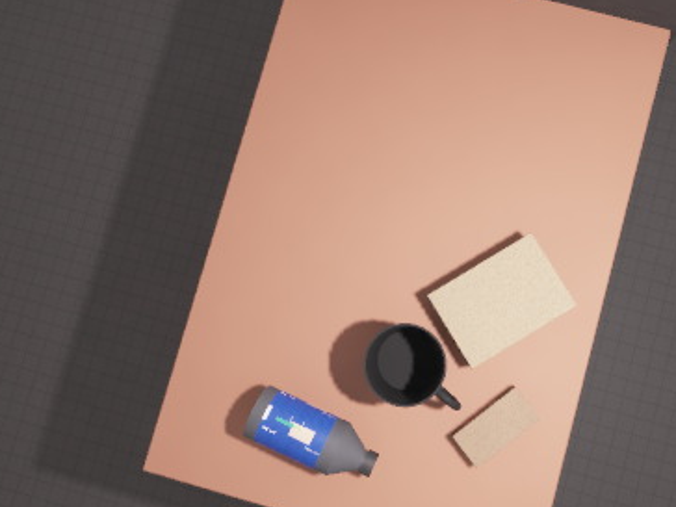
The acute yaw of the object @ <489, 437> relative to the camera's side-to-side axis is 37 degrees.
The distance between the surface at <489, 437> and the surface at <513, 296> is 17.2 centimetres.
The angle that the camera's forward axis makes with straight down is 10 degrees.
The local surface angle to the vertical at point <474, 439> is 90 degrees.
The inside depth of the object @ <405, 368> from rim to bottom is 10.0 centimetres.
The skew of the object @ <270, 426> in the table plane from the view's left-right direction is 25 degrees.
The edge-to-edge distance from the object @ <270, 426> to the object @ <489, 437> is 9.0 centimetres.
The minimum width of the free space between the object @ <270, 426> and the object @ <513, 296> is 15.0 centimetres.
